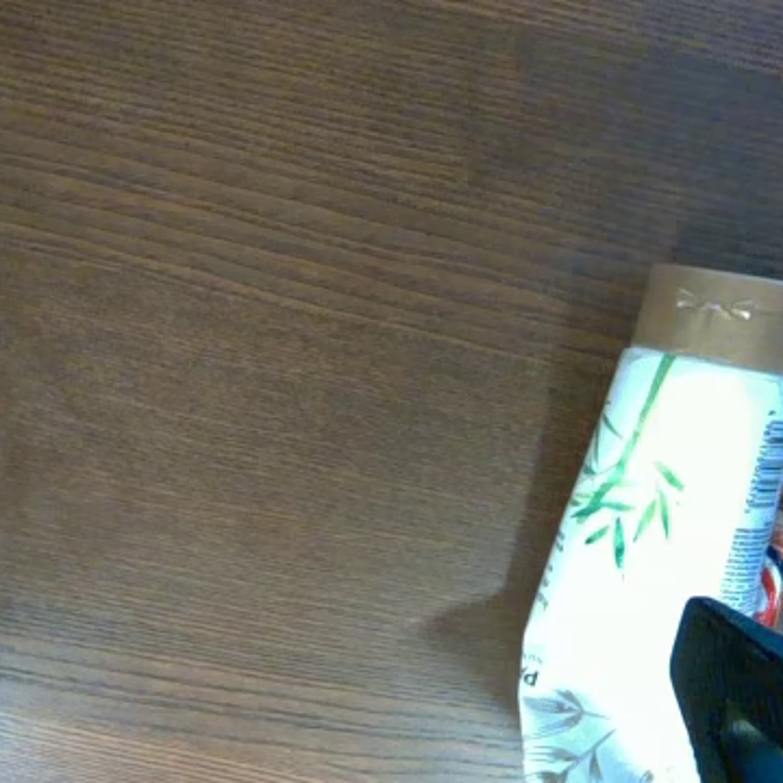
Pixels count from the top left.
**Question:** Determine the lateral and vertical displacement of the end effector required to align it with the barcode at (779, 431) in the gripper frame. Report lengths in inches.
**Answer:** You'd move 5.0 in to the right and 1.0 in down.

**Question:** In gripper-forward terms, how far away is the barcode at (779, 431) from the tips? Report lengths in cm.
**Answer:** Estimated 10.3 cm.

